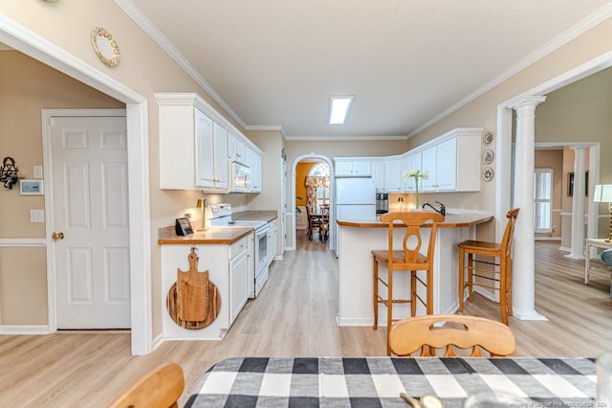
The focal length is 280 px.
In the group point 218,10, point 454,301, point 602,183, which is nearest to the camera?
point 218,10

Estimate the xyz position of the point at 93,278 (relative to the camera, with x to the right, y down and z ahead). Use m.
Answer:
(-2.06, 0.72, 2.71)

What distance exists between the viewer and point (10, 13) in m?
1.31

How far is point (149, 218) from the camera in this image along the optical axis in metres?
2.37

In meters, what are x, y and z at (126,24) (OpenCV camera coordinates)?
(-1.37, -1.37, 2.14)

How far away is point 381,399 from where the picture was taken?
71cm

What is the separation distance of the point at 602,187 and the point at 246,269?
539 centimetres

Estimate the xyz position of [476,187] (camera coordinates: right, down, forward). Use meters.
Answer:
(2.38, -0.23, 3.90)

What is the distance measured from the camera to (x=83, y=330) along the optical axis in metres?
2.72

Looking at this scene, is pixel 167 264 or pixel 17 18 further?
pixel 167 264

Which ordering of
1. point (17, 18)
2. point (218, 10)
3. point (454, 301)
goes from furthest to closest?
point (454, 301) → point (218, 10) → point (17, 18)

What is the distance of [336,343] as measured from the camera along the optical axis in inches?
99.6

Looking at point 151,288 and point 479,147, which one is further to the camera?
point 479,147

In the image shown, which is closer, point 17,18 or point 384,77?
point 17,18

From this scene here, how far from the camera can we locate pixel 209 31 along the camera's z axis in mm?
2451

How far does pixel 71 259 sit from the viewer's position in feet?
8.80

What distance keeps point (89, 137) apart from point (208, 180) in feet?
3.74

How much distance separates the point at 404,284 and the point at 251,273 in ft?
5.96

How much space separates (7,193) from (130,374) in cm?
207

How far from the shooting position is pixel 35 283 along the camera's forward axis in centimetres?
267

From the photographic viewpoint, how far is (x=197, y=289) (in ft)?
8.42

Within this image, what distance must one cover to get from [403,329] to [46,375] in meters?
2.65

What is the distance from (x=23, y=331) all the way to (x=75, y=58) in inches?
104
